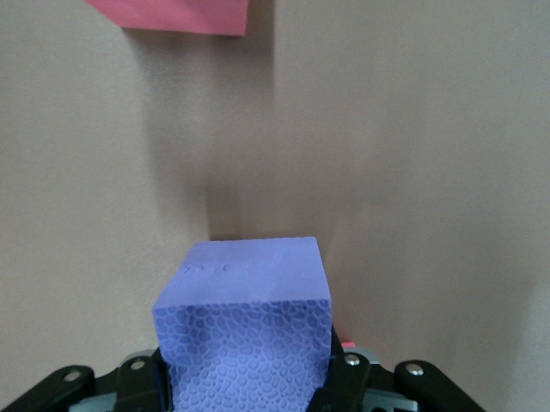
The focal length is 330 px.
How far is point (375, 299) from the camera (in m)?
0.21
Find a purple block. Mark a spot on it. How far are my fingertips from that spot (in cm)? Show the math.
Where the fingertips would meet: pixel (255, 328), depth ~ 16.4 cm
Purple block: pixel (243, 317), depth ~ 10.9 cm
Forward = object depth - fingertip depth = 10.9 - 16.4 = -5.5 cm
Right of the fingertips ~ 0.0 cm
Down from the fingertips ~ -2.4 cm
Straight-line distance = sqrt(forward**2 + right**2 + down**2) = sqrt((-5.5)**2 + 0.0**2 + (-2.4)**2) = 6.0 cm
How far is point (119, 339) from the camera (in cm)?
19.6
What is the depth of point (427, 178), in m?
0.19
